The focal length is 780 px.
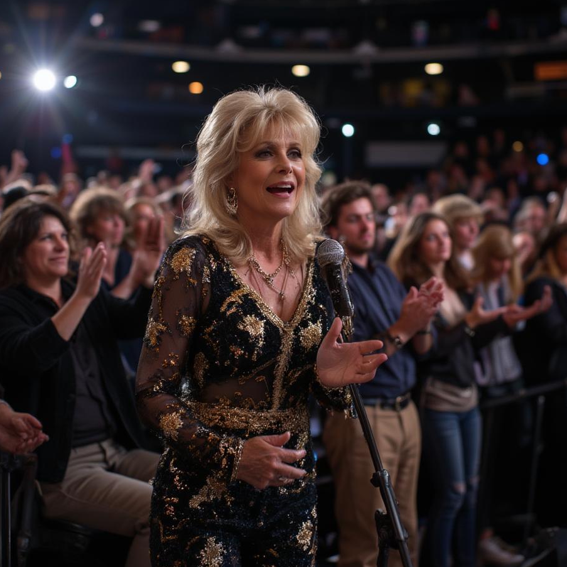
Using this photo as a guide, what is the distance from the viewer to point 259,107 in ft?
5.32

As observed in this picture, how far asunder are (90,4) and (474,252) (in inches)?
513

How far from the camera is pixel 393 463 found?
9.10 feet

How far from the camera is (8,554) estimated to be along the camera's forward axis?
1.94 metres

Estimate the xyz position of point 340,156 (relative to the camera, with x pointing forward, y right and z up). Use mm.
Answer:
(17735, 1305, 2911)

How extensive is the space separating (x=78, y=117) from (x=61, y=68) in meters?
1.13

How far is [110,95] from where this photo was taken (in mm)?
16809

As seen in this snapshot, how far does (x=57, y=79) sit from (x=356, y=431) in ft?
42.1

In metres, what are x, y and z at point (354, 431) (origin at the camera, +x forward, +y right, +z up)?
(2.73, 0.25, -0.52)

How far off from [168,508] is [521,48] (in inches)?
640

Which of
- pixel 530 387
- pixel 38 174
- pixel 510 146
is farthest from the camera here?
pixel 510 146

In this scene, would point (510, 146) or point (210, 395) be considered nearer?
point (210, 395)

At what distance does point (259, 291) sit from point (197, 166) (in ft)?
1.04

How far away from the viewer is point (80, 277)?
2181 mm

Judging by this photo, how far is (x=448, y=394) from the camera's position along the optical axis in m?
3.11

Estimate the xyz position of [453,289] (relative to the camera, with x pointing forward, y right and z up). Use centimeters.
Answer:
(343, 75, -3)

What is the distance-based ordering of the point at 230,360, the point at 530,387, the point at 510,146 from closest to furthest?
1. the point at 230,360
2. the point at 530,387
3. the point at 510,146

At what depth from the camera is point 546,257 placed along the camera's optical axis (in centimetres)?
406

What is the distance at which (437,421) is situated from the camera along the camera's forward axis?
3.07 m

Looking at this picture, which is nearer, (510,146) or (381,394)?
(381,394)

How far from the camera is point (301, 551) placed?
1579 mm

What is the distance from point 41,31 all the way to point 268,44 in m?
5.16

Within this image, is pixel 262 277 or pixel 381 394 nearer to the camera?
pixel 262 277
